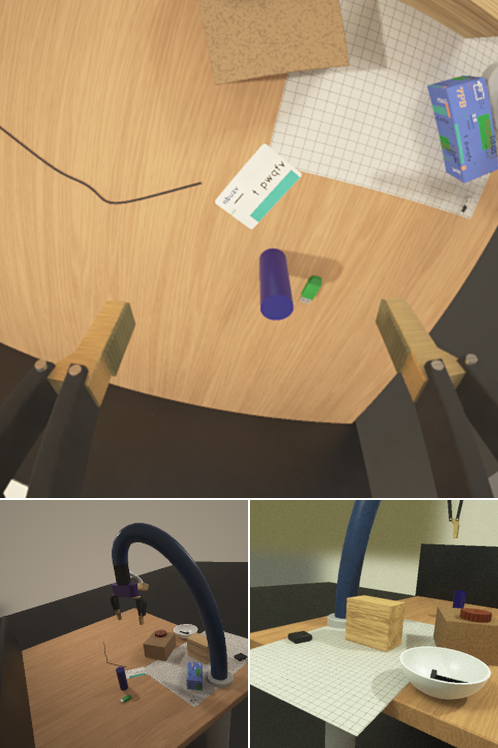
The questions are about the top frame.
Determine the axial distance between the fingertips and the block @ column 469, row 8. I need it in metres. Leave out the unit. 0.15
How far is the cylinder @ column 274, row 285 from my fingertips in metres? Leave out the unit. 0.19
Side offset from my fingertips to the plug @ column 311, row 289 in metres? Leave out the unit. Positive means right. +0.07
